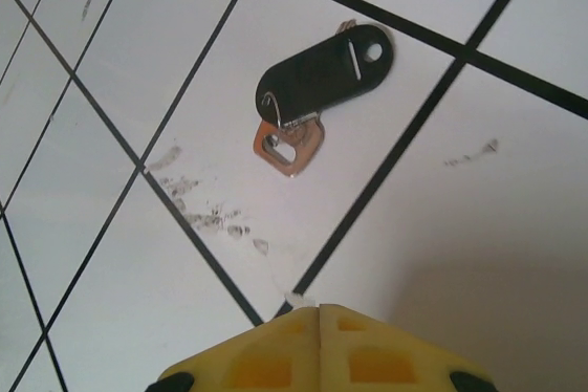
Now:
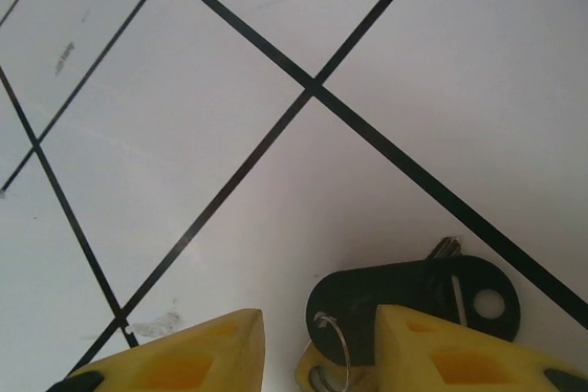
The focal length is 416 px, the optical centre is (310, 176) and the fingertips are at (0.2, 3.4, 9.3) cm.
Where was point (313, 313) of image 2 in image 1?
[262, 96]
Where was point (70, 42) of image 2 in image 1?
out of view
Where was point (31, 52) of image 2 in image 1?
[63, 11]
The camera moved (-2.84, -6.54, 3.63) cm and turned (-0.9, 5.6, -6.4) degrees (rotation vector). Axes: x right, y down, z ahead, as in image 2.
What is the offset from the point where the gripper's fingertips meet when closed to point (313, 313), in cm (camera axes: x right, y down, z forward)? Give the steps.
Same point in image 1: (262, 96)
Lens distortion: small
Corrected for the turn = (262, 96) rotated by (0.9, -5.6, 6.4) degrees = (230, 81)
Shift in y = 81 - 313 = -232 px
Pixels from centre = 81 - 176 = -95 px
Depth = (focal length * move down - pixels from centre * move ahead) / shift = (416 * (-6.54) - (-95) * 3.63) / (-232) = (-2720.64 - (-344.85)) / (-232) = -2375.79 / (-232) = 10.2 cm
Right of the camera = (x - centre x) * depth / focal length = (313 - 310) * 10.2 / 416 = 0.1 cm
Down from the camera = (y - centre y) * depth / focal length = (313 - 176) * 10.2 / 416 = 3.4 cm
From the fingertips = (right, down, depth) - fingertips = (0.1, 3.4, 10.2) - (0.2, 3.4, 9.3) = (-0.1, 0.0, 0.9) cm
Between the fingers? maybe
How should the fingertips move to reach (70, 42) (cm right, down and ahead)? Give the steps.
Same point in image 1: out of view, so can't triangulate
Depth by eye ≈ 19.6 cm
Right of the camera ≈ -11.5 cm
Down from the camera ≈ -6.4 cm
From the fingertips = (right, down, depth) - fingertips = (-11.5, -6.4, 19.6) - (0.2, 3.4, 9.3) = (-11.7, -9.8, 10.3) cm
Between the fingers? no
